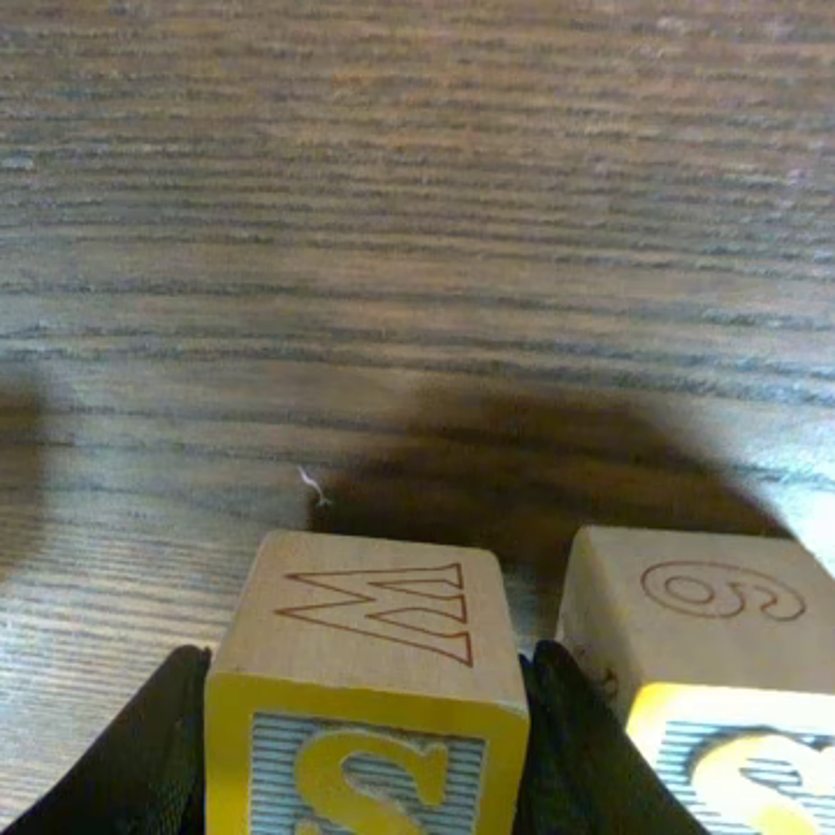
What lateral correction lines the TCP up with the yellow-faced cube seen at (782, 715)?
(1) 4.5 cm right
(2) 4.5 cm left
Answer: (1)
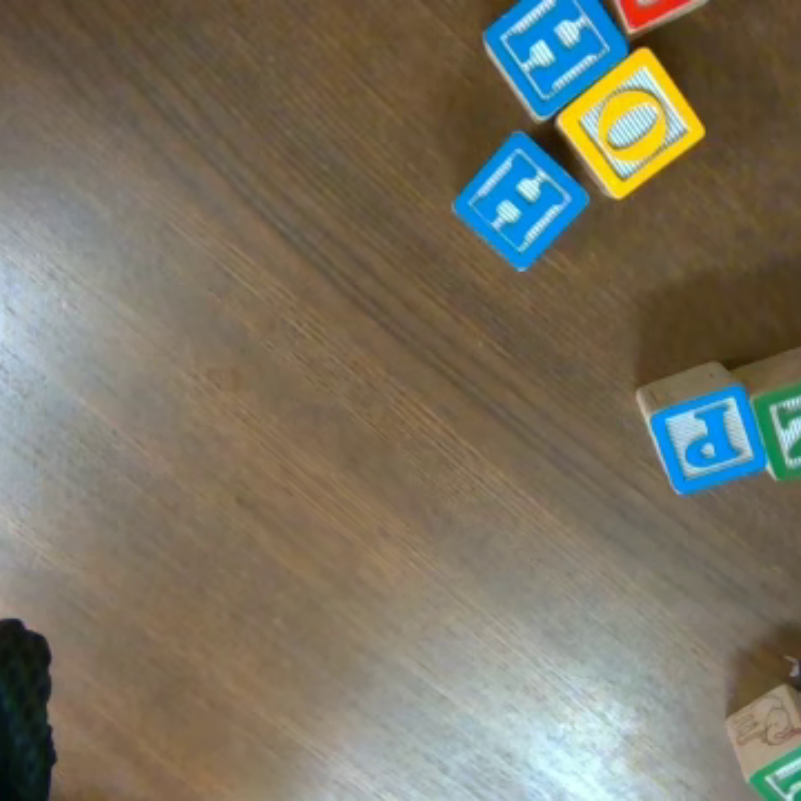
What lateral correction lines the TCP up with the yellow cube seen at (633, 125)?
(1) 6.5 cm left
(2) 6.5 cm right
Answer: (2)
